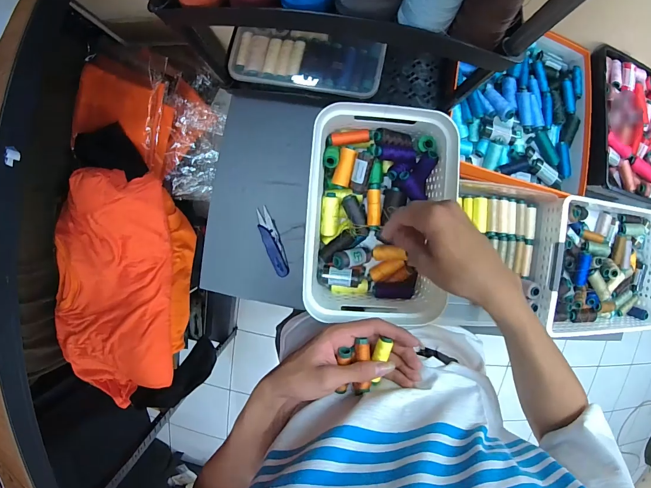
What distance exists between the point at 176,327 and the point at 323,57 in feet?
2.00

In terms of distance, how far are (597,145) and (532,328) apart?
33.3 centimetres

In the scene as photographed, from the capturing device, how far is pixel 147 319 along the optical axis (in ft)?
2.19

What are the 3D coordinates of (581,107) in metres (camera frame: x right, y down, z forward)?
(0.408, -0.211, 0.438)

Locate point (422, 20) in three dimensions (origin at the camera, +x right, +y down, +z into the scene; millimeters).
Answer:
(72, -167, 227)

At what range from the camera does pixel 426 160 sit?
1.465 ft

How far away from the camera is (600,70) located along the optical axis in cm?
38.7

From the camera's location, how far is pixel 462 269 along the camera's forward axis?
0.31 metres

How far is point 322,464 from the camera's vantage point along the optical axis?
0.25 metres

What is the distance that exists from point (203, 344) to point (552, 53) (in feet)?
3.59

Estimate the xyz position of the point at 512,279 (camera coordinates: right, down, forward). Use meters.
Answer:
(0.176, 0.036, 0.310)

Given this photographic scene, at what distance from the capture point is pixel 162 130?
0.60 meters

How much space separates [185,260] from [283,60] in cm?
48.7

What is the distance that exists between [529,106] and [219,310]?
1.18 metres

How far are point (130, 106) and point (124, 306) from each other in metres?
0.40

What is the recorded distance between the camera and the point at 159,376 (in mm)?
710

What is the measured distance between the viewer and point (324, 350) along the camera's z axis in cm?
35.6

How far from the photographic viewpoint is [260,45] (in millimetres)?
413
